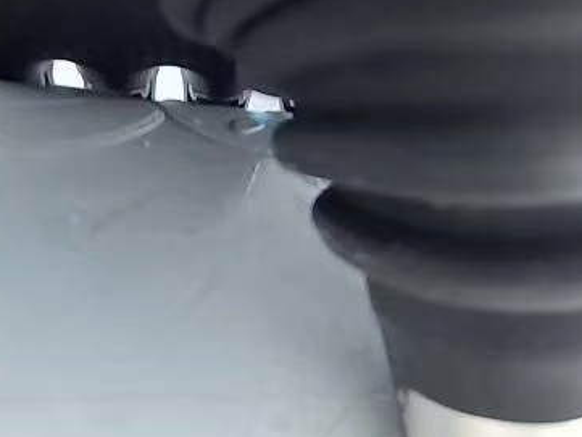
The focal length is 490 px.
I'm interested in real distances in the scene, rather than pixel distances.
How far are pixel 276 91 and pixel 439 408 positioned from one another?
49 mm

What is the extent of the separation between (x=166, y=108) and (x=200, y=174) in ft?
0.049

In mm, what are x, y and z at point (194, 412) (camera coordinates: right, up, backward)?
(-15, -29, -72)

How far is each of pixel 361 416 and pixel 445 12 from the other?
0.200 feet

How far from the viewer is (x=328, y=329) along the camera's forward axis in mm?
81

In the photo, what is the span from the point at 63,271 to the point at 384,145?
0.048m

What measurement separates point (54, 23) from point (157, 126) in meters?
0.022

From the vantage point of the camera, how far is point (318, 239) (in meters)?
0.084

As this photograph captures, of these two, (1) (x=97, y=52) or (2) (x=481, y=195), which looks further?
(1) (x=97, y=52)

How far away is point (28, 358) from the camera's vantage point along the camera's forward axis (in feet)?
0.211

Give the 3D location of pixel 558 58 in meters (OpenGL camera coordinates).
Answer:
(0.023, 0.014, -0.046)

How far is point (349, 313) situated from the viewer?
0.083 meters

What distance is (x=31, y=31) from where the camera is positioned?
0.248 feet

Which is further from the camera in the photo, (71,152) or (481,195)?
(71,152)

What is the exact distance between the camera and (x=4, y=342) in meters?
0.064

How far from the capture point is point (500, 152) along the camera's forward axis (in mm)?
49

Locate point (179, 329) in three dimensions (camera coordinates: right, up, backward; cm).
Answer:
(-1.7, -1.7, -7.2)

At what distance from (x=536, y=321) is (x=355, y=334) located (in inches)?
1.15

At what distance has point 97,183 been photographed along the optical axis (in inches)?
2.91

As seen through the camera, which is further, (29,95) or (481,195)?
(29,95)

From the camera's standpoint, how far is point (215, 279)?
76 millimetres
